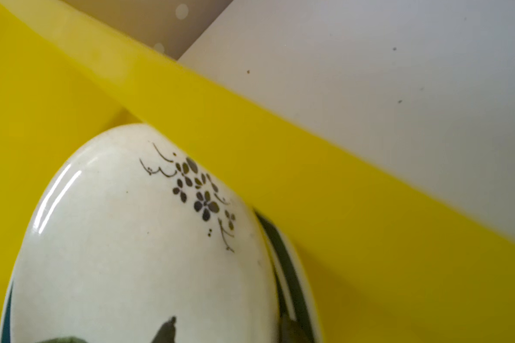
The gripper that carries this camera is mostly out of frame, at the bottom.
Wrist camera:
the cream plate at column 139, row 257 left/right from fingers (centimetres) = left: 4.0
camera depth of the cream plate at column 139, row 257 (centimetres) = 13.4
